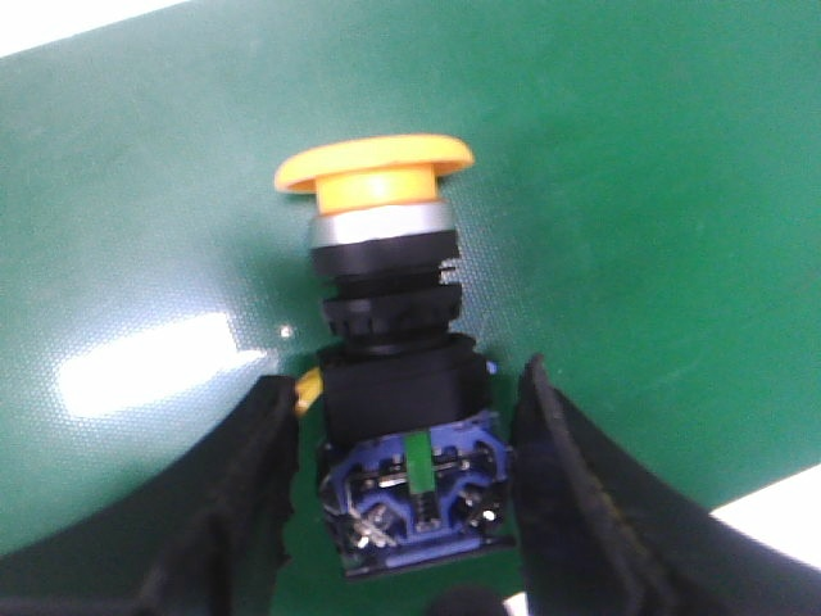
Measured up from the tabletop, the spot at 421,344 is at 2.7 cm.
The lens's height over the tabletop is 14.5 cm.
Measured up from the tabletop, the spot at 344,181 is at 2.7 cm.
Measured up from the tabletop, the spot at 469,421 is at 2.6 cm.
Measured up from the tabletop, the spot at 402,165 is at 2.8 cm.
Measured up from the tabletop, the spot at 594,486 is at 6.6 cm.
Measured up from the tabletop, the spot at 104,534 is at 7.1 cm.
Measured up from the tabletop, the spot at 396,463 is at 2.7 cm.
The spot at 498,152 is 0.0 cm above the tabletop.
